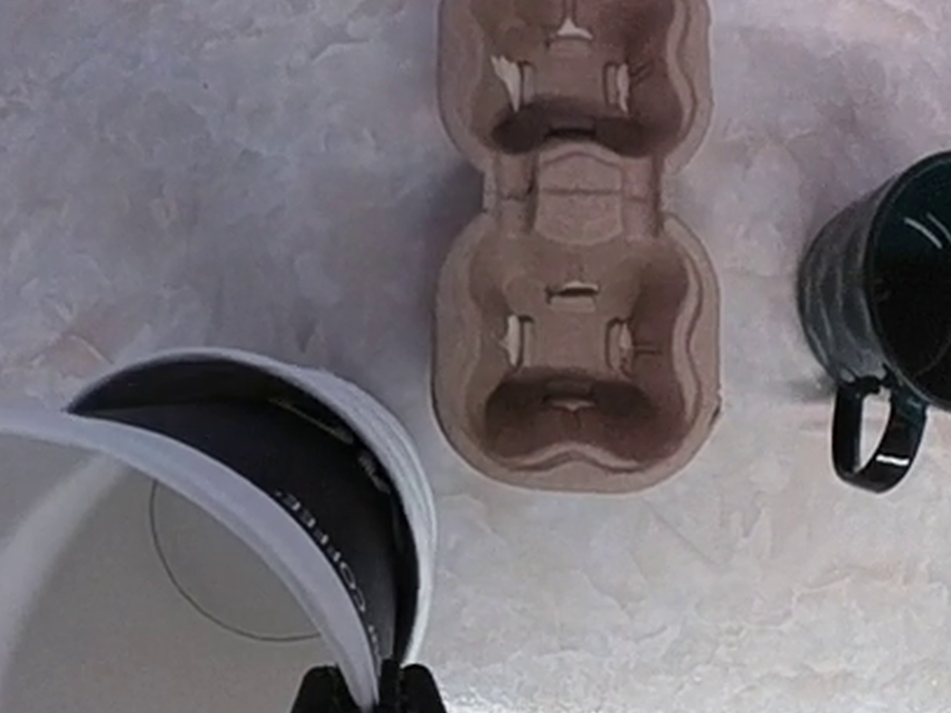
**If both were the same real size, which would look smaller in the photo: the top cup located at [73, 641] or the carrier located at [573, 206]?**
the carrier

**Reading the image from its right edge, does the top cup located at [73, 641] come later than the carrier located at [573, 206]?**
yes

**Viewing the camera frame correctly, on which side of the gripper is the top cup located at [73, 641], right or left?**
left

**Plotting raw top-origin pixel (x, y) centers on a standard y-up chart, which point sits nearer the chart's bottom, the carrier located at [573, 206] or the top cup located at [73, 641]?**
the carrier

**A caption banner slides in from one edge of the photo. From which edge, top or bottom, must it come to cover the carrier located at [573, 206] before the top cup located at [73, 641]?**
top

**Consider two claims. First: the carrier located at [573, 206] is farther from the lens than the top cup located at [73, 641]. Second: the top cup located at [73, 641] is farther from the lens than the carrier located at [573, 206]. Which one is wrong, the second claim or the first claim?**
the second claim

